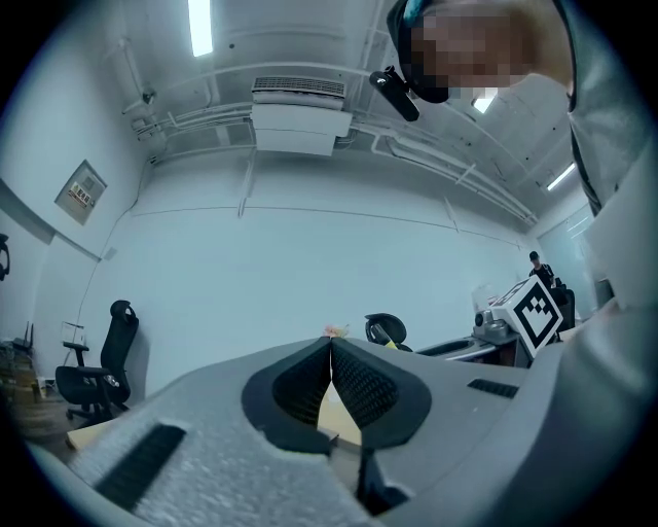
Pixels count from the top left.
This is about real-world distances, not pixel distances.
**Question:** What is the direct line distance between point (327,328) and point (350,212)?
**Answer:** 4 feet.

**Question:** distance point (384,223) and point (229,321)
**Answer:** 5 feet.

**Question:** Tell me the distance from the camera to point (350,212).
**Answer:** 5 feet.

